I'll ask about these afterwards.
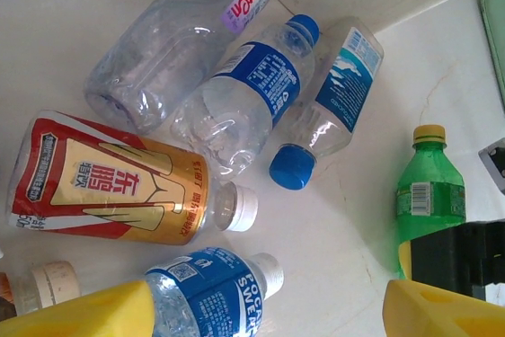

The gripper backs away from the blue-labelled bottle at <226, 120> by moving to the right.
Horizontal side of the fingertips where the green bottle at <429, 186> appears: right
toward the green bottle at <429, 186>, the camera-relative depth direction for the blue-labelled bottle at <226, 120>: farther
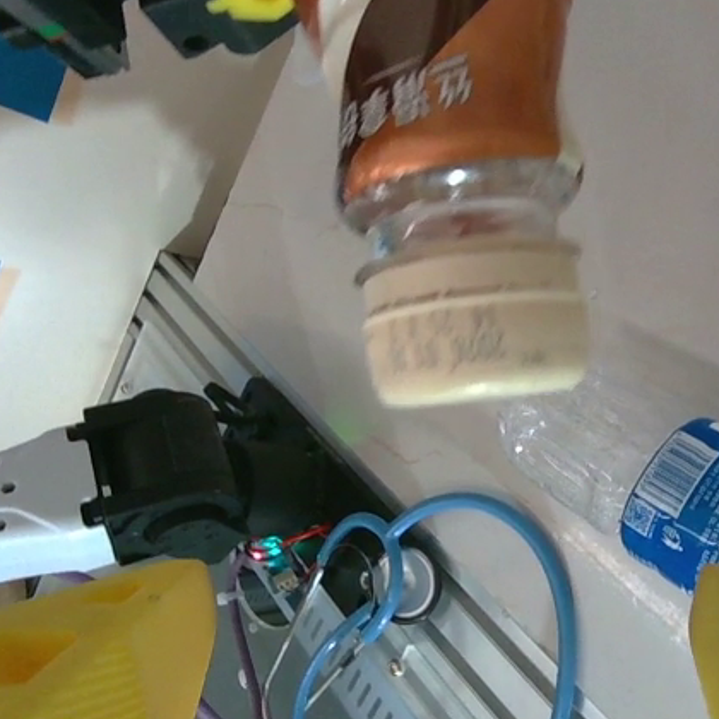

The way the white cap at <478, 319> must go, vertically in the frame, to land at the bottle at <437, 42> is up.
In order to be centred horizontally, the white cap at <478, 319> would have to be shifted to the left.
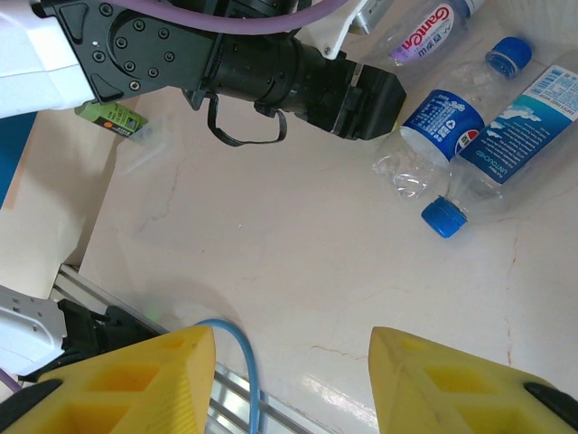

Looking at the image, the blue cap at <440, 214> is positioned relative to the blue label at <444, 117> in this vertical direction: down.
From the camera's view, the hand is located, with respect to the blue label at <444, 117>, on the left.
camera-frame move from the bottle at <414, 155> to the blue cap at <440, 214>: 0.5 inches to the right, 2.0 inches down and 1.0 inches back
